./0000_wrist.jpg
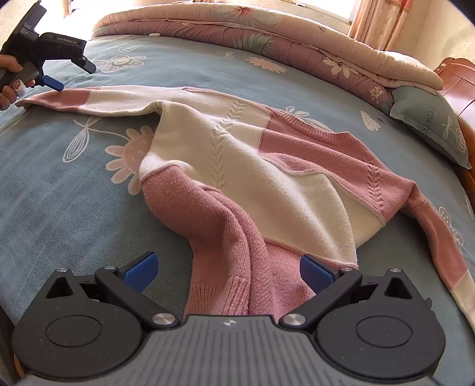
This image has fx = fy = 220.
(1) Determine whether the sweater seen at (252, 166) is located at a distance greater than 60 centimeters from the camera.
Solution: No
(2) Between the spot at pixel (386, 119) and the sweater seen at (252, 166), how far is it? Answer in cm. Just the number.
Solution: 71.1
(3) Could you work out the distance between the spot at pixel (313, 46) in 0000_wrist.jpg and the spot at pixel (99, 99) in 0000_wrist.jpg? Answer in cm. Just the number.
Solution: 80.2
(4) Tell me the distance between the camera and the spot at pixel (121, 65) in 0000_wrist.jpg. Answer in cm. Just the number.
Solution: 48.4
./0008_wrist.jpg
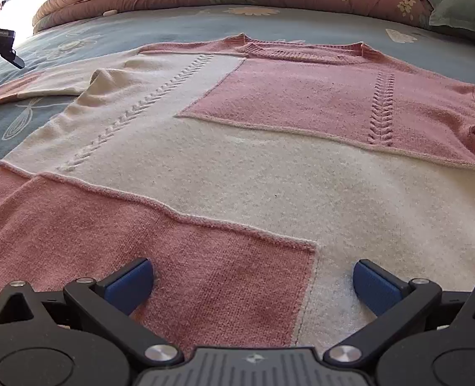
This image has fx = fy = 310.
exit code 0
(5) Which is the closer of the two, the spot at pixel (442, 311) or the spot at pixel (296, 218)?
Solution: spot at pixel (442, 311)
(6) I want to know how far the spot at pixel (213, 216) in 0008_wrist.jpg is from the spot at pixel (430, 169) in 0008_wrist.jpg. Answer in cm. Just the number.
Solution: 15.9
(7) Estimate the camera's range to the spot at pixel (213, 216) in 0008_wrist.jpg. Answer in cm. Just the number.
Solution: 17.8
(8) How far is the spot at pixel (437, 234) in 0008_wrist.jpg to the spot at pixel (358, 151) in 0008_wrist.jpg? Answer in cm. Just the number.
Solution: 9.0
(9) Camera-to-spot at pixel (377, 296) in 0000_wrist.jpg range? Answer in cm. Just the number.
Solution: 6.3
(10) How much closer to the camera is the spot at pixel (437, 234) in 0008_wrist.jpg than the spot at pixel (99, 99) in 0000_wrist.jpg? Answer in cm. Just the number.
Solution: 17.6
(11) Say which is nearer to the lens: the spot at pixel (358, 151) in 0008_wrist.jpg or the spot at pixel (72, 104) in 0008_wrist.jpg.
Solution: spot at pixel (358, 151) in 0008_wrist.jpg
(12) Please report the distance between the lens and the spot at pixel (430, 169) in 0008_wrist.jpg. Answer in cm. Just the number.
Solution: 19.7
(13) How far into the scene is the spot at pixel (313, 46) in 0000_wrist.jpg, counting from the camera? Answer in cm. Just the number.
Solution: 67.3
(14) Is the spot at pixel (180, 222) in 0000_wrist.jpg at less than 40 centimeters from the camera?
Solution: Yes
